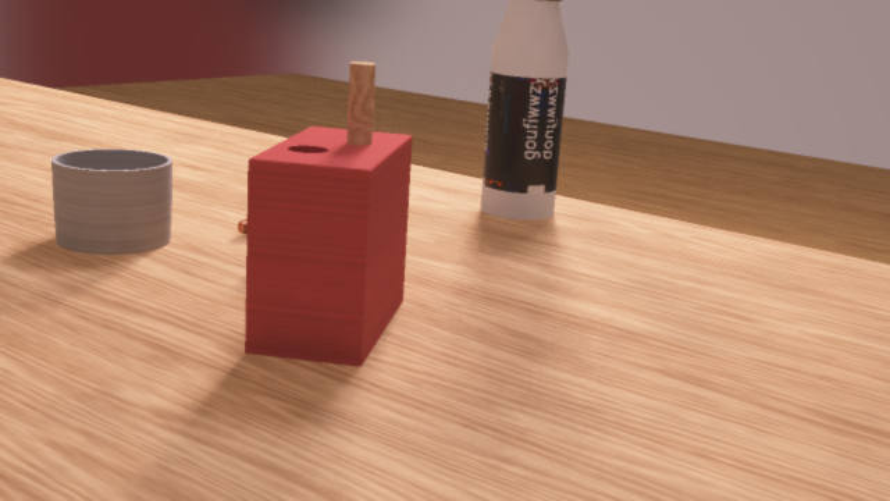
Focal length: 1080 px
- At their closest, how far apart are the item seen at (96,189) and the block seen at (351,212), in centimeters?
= 8.7
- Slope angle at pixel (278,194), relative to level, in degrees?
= 90
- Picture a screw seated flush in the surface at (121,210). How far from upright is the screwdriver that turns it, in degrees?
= 89
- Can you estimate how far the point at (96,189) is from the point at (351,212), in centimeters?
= 16.7
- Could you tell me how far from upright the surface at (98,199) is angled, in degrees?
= 1
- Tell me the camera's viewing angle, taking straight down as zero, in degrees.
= 75
